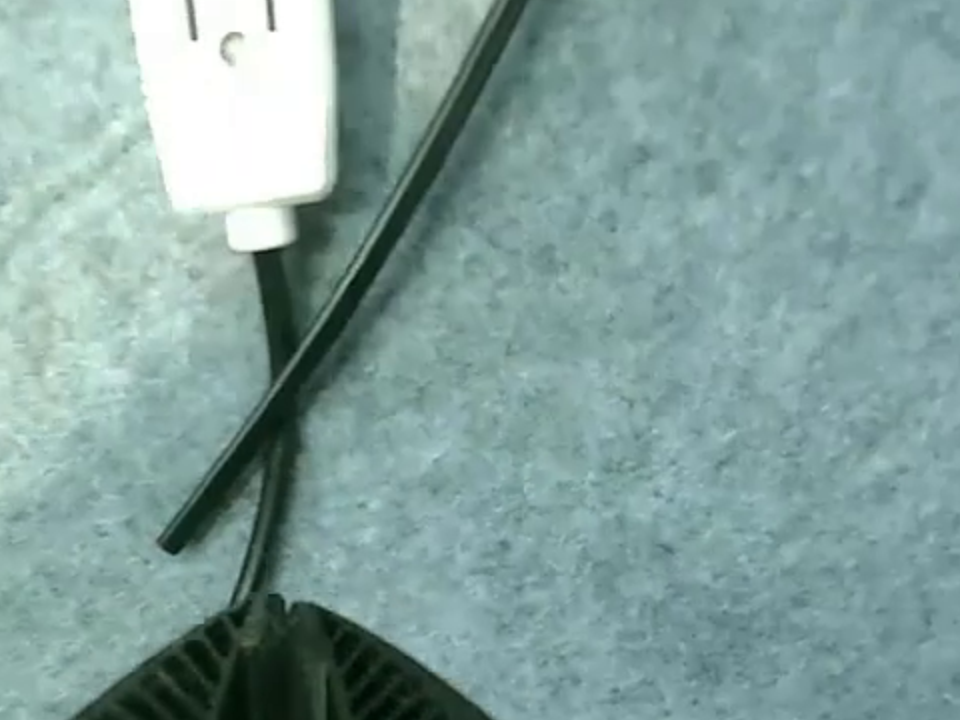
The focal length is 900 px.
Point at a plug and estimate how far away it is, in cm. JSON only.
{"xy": [237, 43], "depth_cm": 14.3}
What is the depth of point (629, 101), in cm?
16.6
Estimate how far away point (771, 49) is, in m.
0.16
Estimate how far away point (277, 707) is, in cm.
11.5
